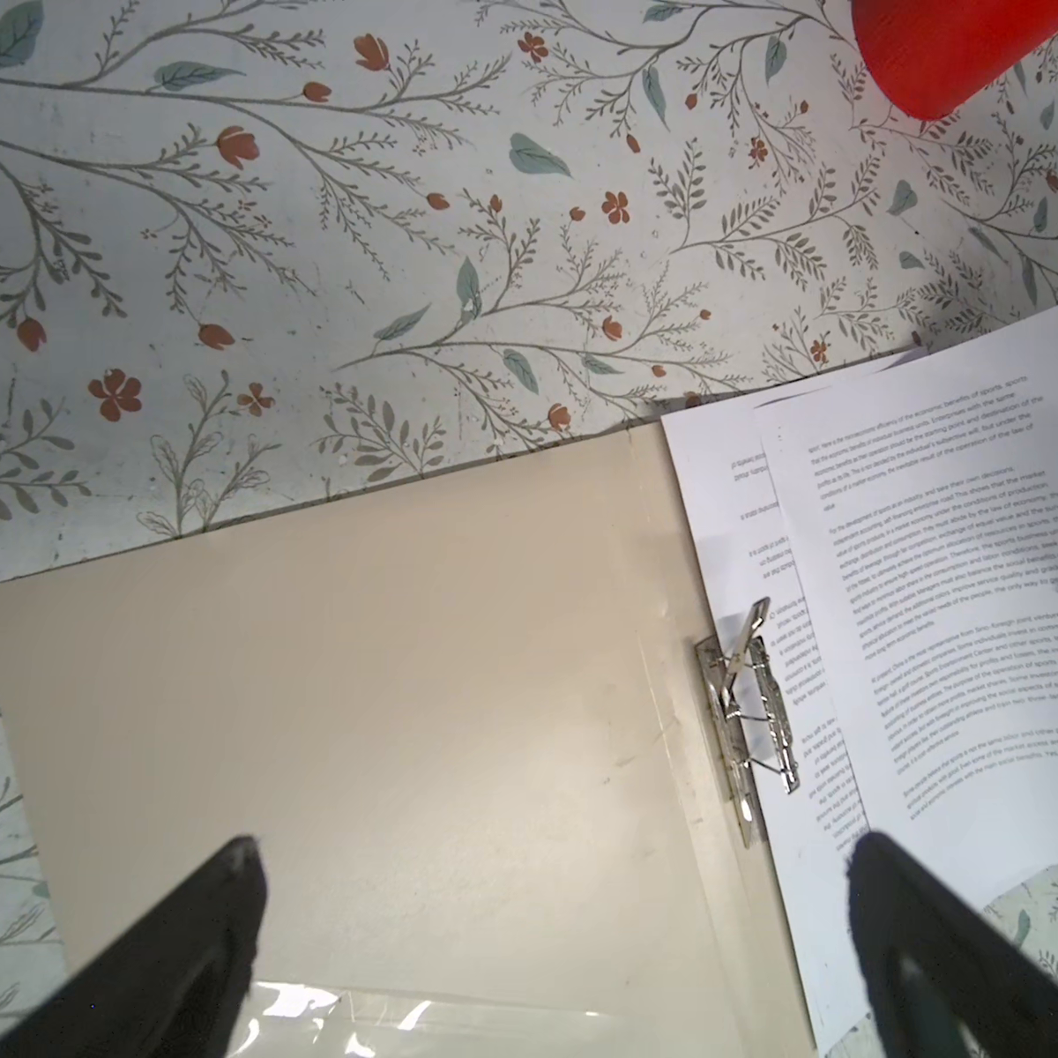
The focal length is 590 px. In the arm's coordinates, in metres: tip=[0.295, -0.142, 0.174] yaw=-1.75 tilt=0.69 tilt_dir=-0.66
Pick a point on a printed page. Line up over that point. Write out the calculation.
Printed page: pixel (1027, 721)
Where the gripper would land: (407, 717)
Offset right in the image ≈ 0.358 m
Offset up in the image ≈ -0.020 m
Image right, in the arm's axes = (cos(yaw), sin(yaw)) = (cos(-1.75), sin(-1.75)) = (-0.178, -0.984)
Image up, in the arm's axes = (-sin(yaw), cos(yaw)) = (0.984, -0.178)
Move = offset right × image right + offset up × image up = 0.358 × (-0.178, -0.984) + (-0.020) × (0.984, -0.178) = (-0.083, -0.349) m
New position = tip + move = (0.295, -0.142) + (-0.083, -0.349) = (0.212, -0.491) m
Length of the move = √((-0.083)² + (-0.349)²) = 0.359 m
Lined up to begin with (within 0.02 m)? 0.359 ≥ 0.02, so no
